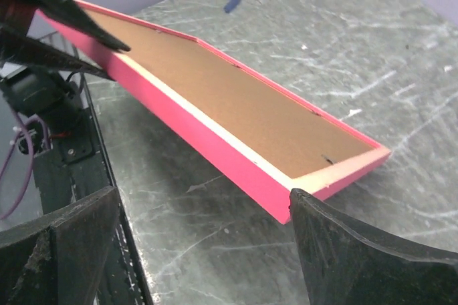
In order to align with the brown backing board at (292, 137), should the arm translate left or right?
(a) right (b) left
Answer: (a) right
How far does the hand need to go straight ahead to be even with the brown backing board?
(a) 0.010 m (b) 0.109 m (c) 0.050 m (d) 0.023 m
Answer: (b) 0.109 m
